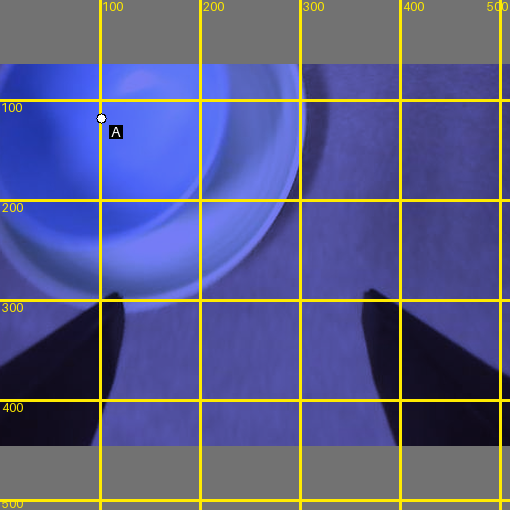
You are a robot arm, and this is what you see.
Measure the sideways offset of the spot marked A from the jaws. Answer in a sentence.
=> To be in line with the spot marked A, the fingertips should slide 9.2 centimeters to the left.
